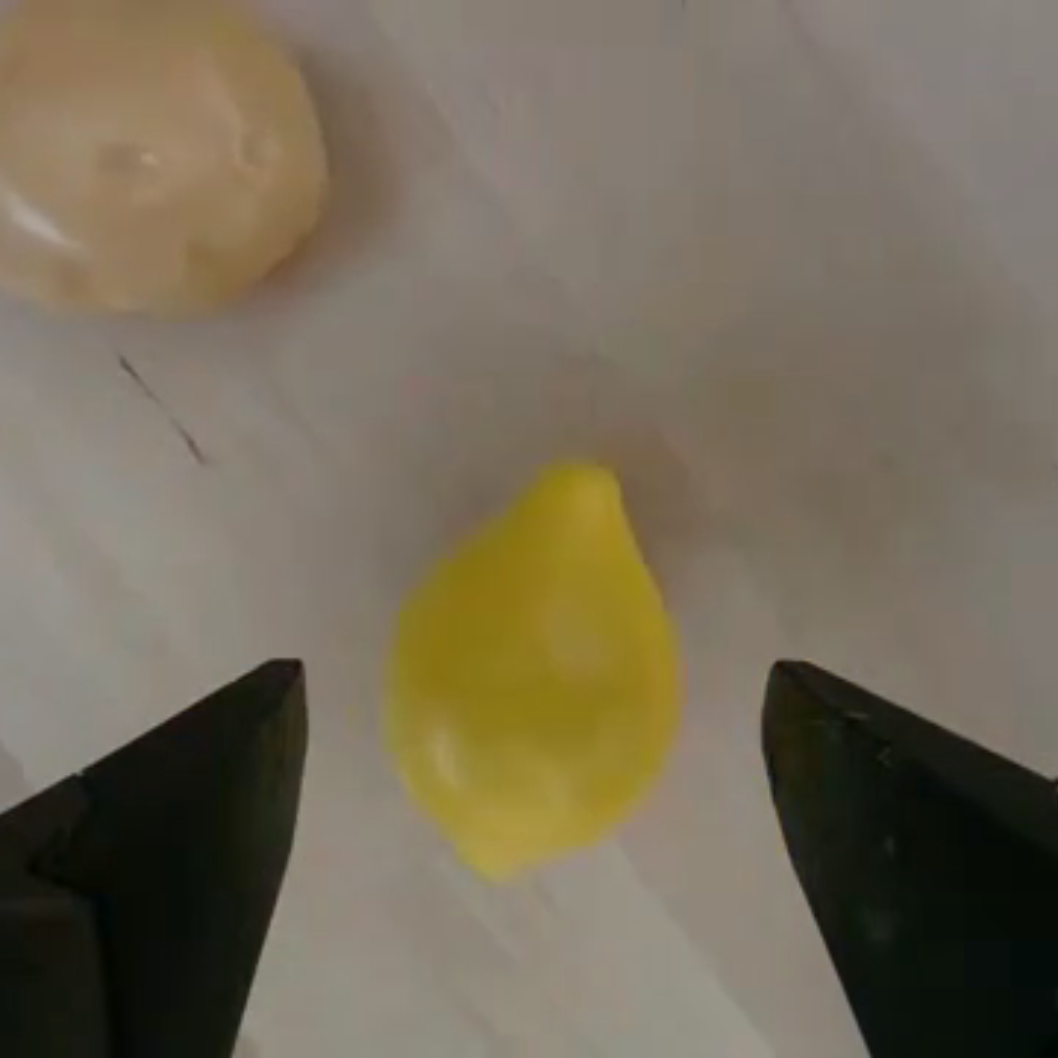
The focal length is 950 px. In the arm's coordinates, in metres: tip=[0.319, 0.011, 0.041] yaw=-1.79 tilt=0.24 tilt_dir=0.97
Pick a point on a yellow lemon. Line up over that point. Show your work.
Yellow lemon: pixel (533, 706)
Where the gripper would land: (557, 661)
Gap right in the image ≈ -0.003 m
Gap up in the image ≈ -0.006 m
Image right, in the arm's axes = (cos(yaw), sin(yaw)) = (cos(-1.79), sin(-1.79)) = (-0.217, -0.976)
Image up, in the arm's axes = (-sin(yaw), cos(yaw)) = (0.976, -0.217)
Move = gap right × image right + gap up × image up = -0.003 × (-0.217, -0.976) + (-0.006) × (0.976, -0.217) = (-0.005, 0.004) m
New position = tip + move = (0.319, 0.011) + (-0.005, 0.004) = (0.314, 0.015) m
Length of the move = √((-0.005)² + 0.004²) = 0.006 m
Lined up before the move (within 0.02 m)? 0.006 < 0.02, so yes
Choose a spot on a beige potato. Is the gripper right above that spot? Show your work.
Beige potato: pixel (133, 154)
Where the gripper would land: (557, 661)
Gap right in the image ≈ -0.053 m
Gap up in the image ≈ 0.063 m
Image right, in the arm's axes = (cos(yaw), sin(yaw)) = (cos(-1.79), sin(-1.79)) = (-0.217, -0.976)
Image up, in the arm's axes = (-sin(yaw), cos(yaw)) = (0.976, -0.217)
Move = gap right × image right + gap up × image up = -0.053 × (-0.217, -0.976) + 0.063 × (0.976, -0.217) = (0.073, 0.038) m
New position = tip + move = (0.319, 0.011) + (0.073, 0.038) = (0.392, 0.049) m
Length of the move = √(0.073² + 0.038²) = 0.082 m
Lined up (within 0.02 m)? 0.082 ≥ 0.02, so no
